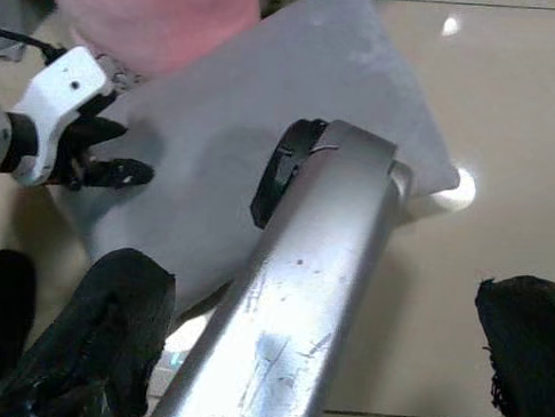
camera to point (x=190, y=195) distance pls
Use millimetres.
=> 470 mm
Give an estimate of the distance between point (x=111, y=341) and point (x=121, y=142). Use millimetres.
=> 468 mm
From where this photo was taken, how far away is point (x=463, y=265) (millimetres)?
=> 538 mm
how far apart point (x=257, y=294) and point (x=168, y=167)
Use millimetres.
=> 318 mm
More than 1000 mm between the camera and point (x=536, y=200)? Answer yes or no.
=> no
Range to point (x=168, y=167) (millimetres)?
=> 482 mm
depth from camera for point (x=257, y=294)
Use millimetres.
=> 192 mm
